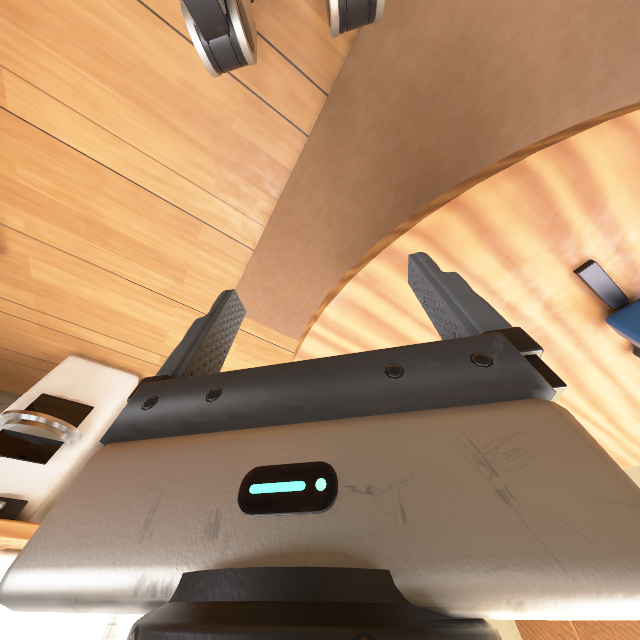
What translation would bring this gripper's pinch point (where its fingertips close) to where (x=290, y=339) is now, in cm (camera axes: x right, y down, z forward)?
(-19.1, 14.8, 133.9)

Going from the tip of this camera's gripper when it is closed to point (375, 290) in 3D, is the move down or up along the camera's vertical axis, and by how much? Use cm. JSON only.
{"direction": "up", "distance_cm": 2.5}

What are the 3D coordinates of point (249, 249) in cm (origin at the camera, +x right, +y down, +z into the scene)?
(-34.5, -34.5, 112.9)

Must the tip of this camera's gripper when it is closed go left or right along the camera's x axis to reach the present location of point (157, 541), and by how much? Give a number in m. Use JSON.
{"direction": "left", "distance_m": 0.029}

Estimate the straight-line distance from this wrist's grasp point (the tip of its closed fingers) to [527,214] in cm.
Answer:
32.6

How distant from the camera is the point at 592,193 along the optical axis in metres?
0.28

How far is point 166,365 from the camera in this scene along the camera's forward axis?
10.2 cm

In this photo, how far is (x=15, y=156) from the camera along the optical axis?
2.981 feet

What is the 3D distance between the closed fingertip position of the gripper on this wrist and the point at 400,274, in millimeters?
240

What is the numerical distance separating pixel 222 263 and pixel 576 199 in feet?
3.98

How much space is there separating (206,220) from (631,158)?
3.946 ft

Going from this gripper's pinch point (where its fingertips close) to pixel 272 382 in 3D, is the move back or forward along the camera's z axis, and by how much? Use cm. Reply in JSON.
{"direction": "back", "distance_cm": 8.6}

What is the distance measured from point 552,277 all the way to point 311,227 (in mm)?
878

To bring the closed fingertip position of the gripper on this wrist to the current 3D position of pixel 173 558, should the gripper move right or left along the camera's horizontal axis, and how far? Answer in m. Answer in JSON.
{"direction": "left", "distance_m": 0.025}

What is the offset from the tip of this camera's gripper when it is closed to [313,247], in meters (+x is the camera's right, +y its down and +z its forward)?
(-0.031, -0.326, 0.957)

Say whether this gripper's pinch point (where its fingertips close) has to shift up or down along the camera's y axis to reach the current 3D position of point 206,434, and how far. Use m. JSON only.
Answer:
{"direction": "down", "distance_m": 0.051}

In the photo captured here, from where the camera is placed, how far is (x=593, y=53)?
2.372ft

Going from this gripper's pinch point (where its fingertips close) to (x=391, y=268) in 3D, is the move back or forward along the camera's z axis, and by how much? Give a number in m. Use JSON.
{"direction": "forward", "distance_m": 0.195}

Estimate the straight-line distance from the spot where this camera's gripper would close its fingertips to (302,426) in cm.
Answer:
10.9

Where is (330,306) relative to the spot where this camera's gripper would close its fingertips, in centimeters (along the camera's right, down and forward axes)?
(1.8, -0.1, 24.2)
